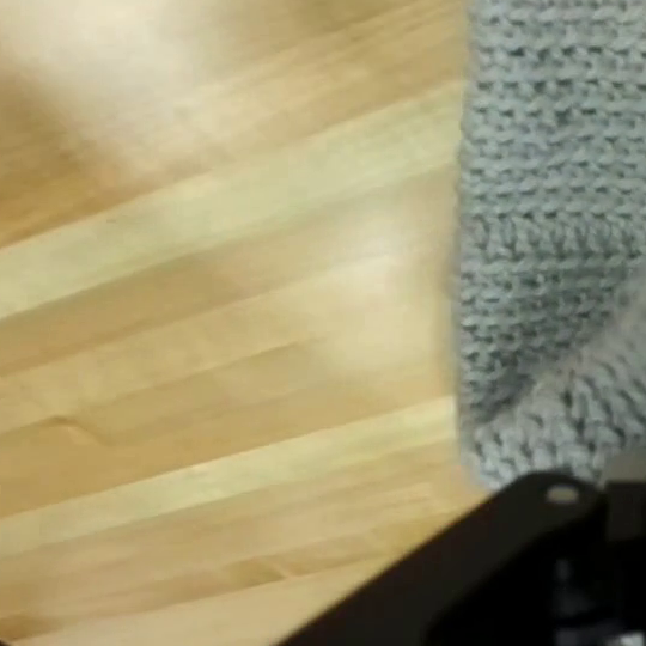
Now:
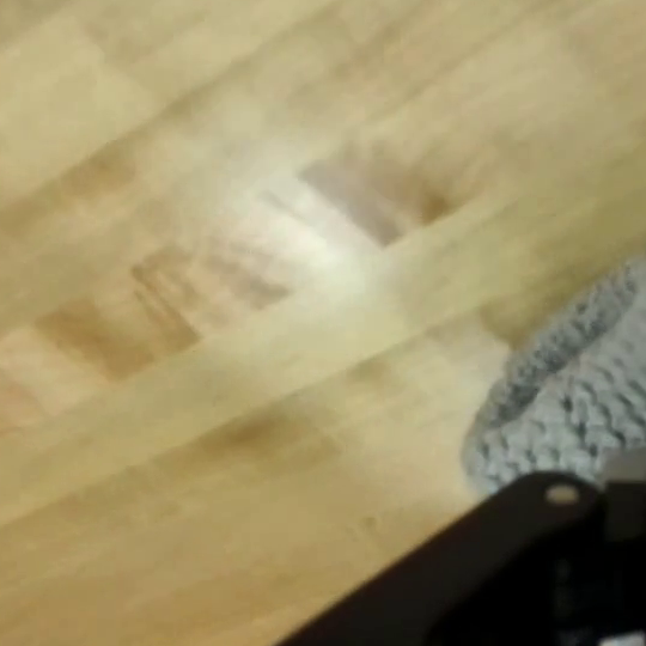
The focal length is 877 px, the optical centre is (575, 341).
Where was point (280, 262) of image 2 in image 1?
out of view
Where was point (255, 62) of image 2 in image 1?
out of view
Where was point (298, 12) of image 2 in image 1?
out of view
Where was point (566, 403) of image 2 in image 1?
moved
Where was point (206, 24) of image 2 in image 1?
out of view
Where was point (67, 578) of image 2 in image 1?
out of view
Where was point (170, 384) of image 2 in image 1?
out of view
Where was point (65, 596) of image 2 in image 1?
out of view
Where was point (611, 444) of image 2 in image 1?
moved
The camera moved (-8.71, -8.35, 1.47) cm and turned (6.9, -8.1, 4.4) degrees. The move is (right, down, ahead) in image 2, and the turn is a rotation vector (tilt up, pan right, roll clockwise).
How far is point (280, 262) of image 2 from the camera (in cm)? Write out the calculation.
Match in image 1: out of view, so can't triangulate
Depth: about 22.0 cm
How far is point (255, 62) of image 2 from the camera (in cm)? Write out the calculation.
Match in image 1: out of view, so can't triangulate
Depth: about 18.7 cm
